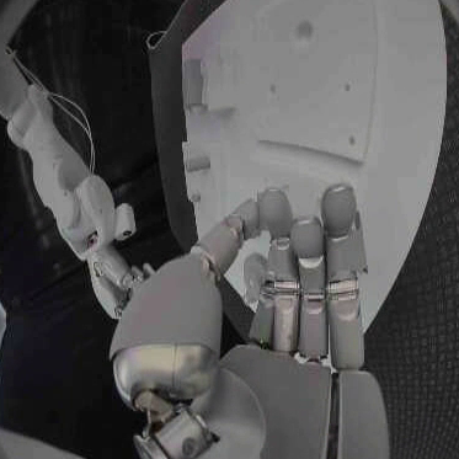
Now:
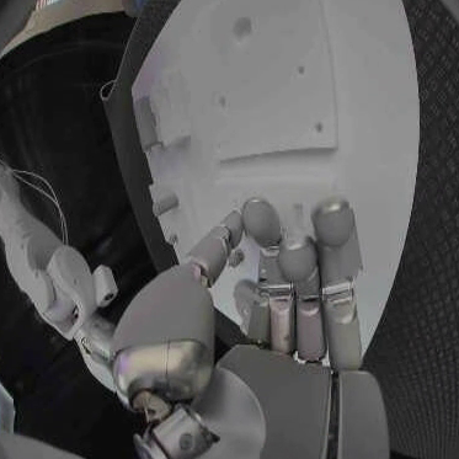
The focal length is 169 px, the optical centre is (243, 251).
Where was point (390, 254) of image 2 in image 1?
[391, 271]
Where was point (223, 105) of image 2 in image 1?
[273, 92]
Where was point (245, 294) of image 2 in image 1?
[254, 268]
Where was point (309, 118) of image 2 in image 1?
[345, 130]
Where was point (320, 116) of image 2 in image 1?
[355, 130]
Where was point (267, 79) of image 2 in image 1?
[316, 83]
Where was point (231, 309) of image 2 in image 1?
[240, 283]
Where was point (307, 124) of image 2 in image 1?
[342, 134]
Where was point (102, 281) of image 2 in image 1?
[124, 217]
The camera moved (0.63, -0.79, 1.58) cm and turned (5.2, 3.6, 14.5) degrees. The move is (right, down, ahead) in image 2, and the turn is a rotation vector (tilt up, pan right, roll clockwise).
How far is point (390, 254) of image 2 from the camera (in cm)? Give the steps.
In image 1: (391, 271)
Lens distortion: too large to triangulate
Depth: about 8.7 cm
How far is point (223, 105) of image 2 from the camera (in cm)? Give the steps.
In image 1: (273, 92)
Lens distortion: too large to triangulate
Depth: about 11.6 cm
